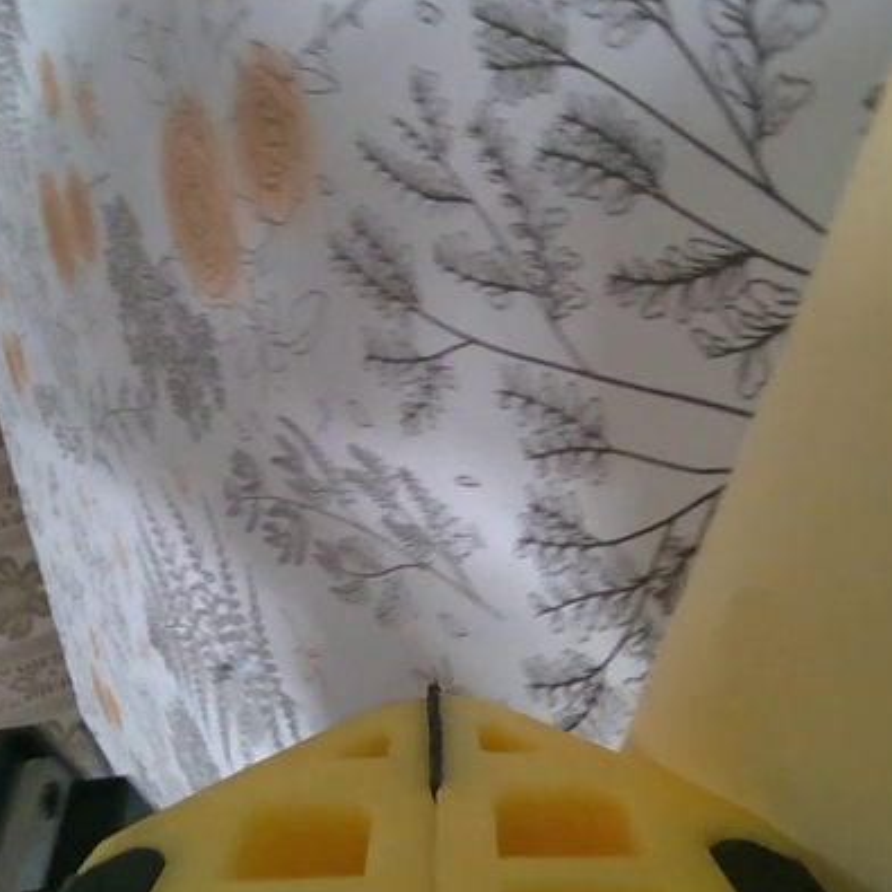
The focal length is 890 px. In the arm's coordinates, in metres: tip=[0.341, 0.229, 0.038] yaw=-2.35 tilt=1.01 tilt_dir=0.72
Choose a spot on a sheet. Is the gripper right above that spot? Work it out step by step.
Sheet: at (389, 197)
Where the gripper would land: (611, 657)
Gap right in the image: about -0.044 m
Gap up in the image: about 0.049 m
Image right, in the arm's axes = (cos(yaw), sin(yaw)) = (cos(-2.35), sin(-2.35)) = (-0.703, -0.711)
Image up, in the arm's axes = (-sin(yaw), cos(yaw)) = (0.711, -0.703)
Move = gap right * image right + gap up * image up = -0.044 * (-0.703, -0.711) + 0.049 * (0.711, -0.703) = (0.066, -0.003) m
Goal = tip + move = (0.341, 0.229) + (0.066, -0.003) = (0.407, 0.226) m
Length of the move = sqrt(0.066^2 + (-0.003)^2) = 0.066 m
Lined up (within 0.02 m)? 0.066 >= 0.02, so no
